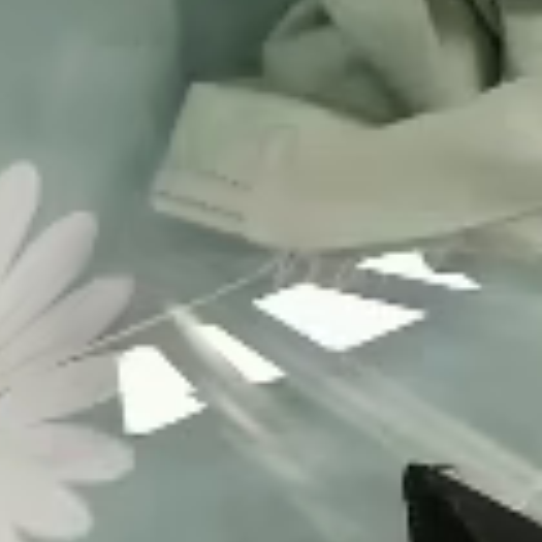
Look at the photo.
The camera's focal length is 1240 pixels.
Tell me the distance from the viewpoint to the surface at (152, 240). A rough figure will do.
284 millimeters.

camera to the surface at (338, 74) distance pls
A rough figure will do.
286 millimeters.

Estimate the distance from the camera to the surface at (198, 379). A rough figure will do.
304 millimeters.

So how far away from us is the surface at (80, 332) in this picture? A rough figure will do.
280 millimeters.

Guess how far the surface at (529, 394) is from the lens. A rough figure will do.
381 millimeters.

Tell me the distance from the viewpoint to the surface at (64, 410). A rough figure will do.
284 millimeters.

